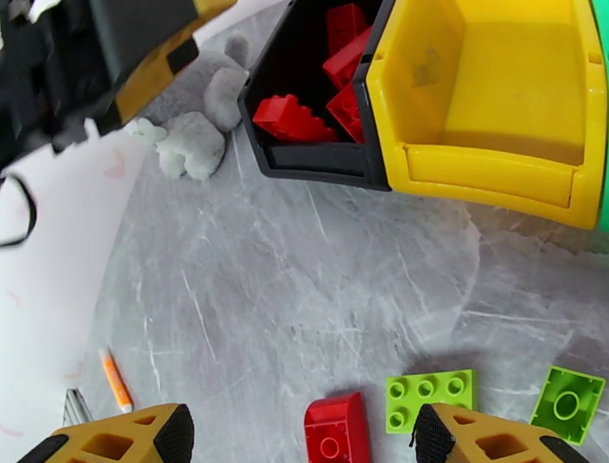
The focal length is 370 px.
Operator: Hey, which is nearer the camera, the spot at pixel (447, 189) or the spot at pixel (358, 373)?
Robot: The spot at pixel (447, 189)
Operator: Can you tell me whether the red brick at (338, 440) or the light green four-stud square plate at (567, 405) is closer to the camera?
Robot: The light green four-stud square plate
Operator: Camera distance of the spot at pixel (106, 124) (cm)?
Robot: Around 17.3cm
